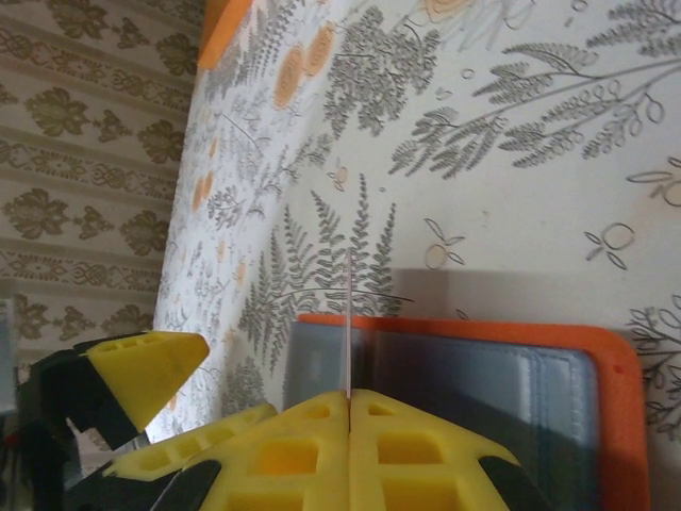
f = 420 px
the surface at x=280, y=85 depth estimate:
27.5 cm
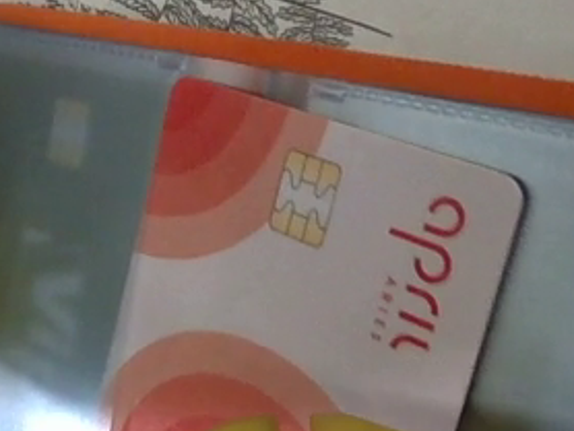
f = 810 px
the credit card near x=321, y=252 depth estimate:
11.5 cm
